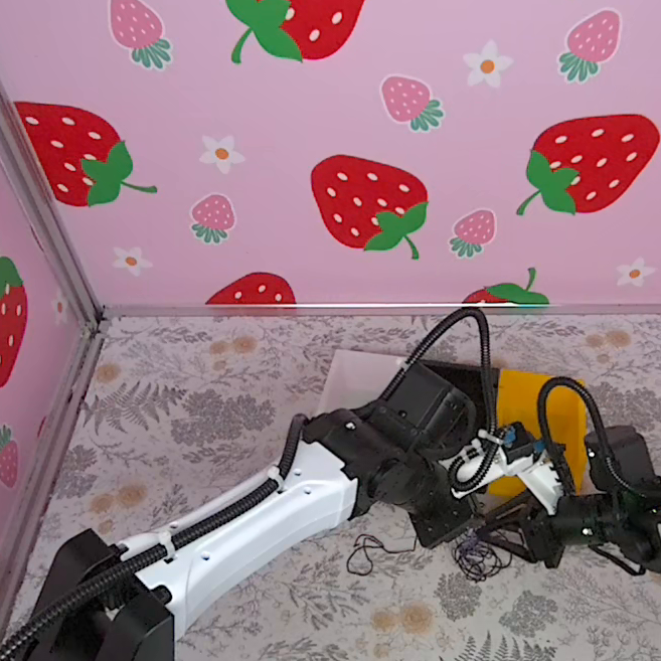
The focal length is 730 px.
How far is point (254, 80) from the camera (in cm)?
97.0
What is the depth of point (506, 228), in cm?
115.3
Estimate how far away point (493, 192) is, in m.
1.107
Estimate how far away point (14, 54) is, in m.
0.936
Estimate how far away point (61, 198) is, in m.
1.098
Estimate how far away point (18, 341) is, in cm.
105.7
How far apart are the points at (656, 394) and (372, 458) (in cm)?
67.8
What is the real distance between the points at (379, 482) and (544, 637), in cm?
41.4
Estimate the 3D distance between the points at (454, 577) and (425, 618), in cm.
6.4
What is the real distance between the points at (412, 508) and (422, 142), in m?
0.566
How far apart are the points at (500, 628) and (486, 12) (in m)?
0.756
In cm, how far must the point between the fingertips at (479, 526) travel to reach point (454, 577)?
8.2
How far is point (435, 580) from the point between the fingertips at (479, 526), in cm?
9.6
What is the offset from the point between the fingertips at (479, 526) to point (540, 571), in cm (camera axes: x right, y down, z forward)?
8.3, 6.5, 3.7
